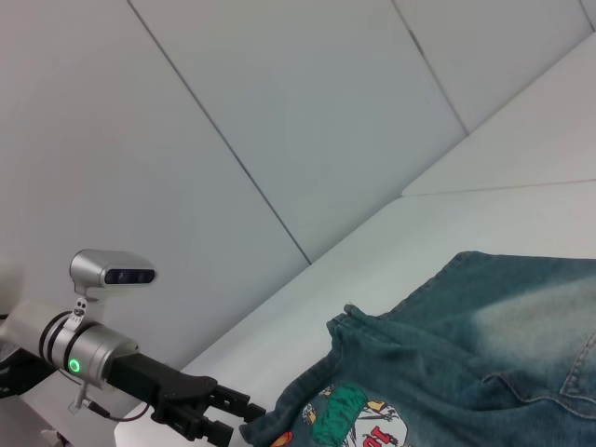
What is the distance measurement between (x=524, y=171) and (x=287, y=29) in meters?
0.426

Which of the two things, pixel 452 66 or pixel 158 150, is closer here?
pixel 158 150

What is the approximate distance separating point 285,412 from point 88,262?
238mm

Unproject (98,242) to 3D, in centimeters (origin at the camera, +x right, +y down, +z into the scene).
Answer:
(-30.5, 2.6, 84.3)

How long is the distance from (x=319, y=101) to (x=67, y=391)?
608 mm

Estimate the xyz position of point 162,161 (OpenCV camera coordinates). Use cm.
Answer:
(-21.4, -9.7, 86.0)

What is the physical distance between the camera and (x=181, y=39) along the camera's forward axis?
2.772ft

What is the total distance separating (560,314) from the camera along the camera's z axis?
454 mm

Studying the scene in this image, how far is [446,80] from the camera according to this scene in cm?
102.1

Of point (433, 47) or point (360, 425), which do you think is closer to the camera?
point (360, 425)

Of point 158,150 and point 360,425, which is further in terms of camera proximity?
point 158,150

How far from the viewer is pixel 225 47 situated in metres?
0.871

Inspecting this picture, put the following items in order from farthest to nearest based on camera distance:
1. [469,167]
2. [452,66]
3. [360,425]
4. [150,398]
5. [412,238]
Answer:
[452,66], [469,167], [412,238], [150,398], [360,425]

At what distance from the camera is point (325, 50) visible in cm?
93.0

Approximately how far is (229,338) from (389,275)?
0.302 m

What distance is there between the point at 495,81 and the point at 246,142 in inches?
19.49

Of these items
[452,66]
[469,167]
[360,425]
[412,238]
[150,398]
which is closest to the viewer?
[360,425]

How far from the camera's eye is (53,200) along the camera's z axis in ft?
2.665

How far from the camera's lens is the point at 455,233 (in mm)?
722

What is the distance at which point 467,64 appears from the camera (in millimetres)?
1031

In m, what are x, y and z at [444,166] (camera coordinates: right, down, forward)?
(0.248, -0.103, 0.990)

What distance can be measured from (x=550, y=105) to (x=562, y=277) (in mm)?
527

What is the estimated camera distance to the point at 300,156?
3.088ft
